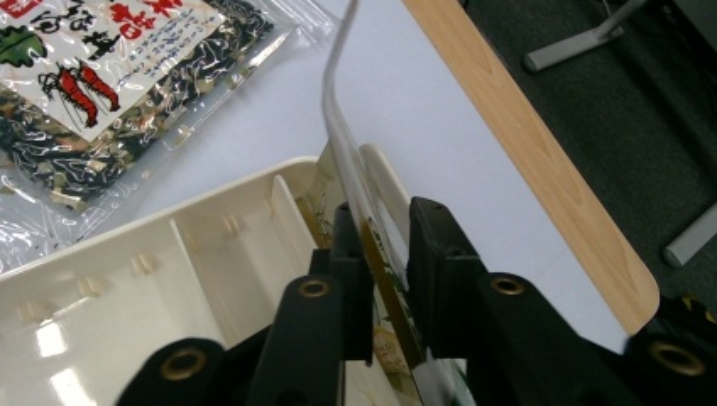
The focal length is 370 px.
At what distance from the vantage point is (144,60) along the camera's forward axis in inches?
8.88

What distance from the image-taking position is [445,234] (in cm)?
8.4

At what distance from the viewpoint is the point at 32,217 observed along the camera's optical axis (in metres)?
0.19

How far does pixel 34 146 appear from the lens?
0.20 m

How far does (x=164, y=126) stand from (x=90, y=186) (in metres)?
0.05

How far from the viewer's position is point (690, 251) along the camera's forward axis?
3.863 ft

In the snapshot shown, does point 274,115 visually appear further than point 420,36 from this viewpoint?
No

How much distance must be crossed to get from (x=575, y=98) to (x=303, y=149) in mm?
1365

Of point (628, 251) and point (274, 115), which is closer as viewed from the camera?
point (274, 115)

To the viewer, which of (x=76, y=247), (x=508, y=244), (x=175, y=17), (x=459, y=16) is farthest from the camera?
(x=459, y=16)

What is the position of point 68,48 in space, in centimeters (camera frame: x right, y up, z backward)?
(-17.0, 9.2, -21.5)

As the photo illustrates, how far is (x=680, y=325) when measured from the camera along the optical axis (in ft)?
3.59

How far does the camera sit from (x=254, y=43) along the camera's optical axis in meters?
0.25

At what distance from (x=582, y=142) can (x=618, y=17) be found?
48.0 cm

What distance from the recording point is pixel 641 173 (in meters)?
1.27

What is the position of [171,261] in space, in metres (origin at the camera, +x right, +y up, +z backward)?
(-0.104, -0.032, -0.205)

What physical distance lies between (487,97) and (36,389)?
364mm
